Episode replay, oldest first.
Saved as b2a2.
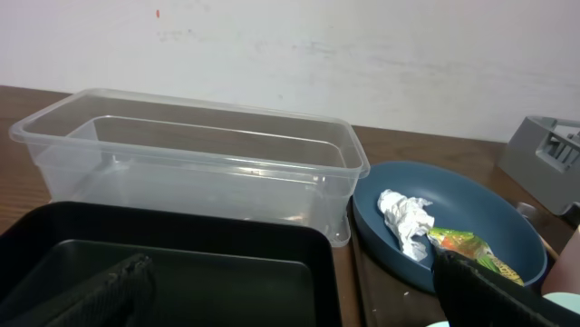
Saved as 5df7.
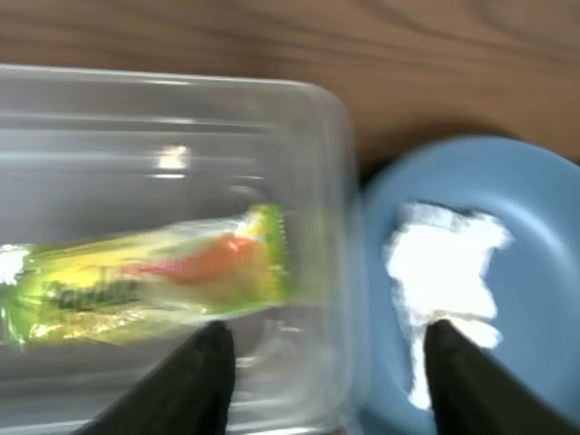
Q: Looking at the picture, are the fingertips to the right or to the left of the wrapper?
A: Right
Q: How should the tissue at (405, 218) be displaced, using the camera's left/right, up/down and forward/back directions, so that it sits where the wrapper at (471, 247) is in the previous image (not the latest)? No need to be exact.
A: Right by 64 millimetres, down by 28 millimetres, back by 21 millimetres
